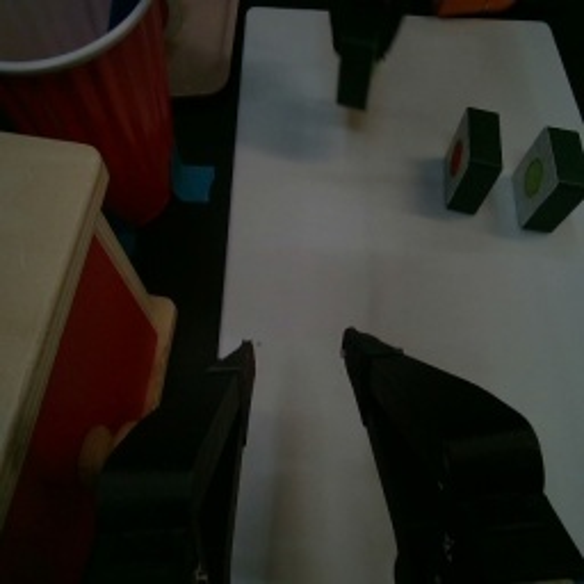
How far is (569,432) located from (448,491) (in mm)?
182

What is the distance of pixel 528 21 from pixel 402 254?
0.236 metres

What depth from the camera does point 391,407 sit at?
3.92 inches

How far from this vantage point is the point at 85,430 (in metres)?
0.136

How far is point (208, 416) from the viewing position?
0.287ft

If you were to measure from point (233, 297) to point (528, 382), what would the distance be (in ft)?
0.600

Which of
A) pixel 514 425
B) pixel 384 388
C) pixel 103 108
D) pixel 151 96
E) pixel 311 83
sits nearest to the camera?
pixel 514 425

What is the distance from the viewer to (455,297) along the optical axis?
22.6cm

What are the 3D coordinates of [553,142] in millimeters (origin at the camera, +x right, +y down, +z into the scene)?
(164, -73, 219)

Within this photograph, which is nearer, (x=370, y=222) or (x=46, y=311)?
(x=46, y=311)

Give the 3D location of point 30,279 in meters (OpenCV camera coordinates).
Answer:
(-0.081, -0.004, 0.108)

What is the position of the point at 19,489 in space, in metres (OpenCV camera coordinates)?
(-0.080, 0.042, 0.103)

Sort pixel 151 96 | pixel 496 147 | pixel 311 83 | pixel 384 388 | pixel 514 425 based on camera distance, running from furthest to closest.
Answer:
pixel 311 83, pixel 496 147, pixel 151 96, pixel 384 388, pixel 514 425

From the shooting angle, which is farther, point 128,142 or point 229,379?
point 128,142

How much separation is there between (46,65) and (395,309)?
197 mm

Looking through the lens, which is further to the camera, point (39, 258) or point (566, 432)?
point (566, 432)

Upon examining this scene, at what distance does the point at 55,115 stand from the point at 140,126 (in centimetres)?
3.9

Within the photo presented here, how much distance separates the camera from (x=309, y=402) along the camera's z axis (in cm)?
20.2

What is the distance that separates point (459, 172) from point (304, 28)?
0.557 ft

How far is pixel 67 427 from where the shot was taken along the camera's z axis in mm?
123

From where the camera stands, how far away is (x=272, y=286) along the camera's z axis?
0.736 ft

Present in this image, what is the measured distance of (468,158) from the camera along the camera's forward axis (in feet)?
0.710

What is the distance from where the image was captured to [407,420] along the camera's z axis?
3.55 inches
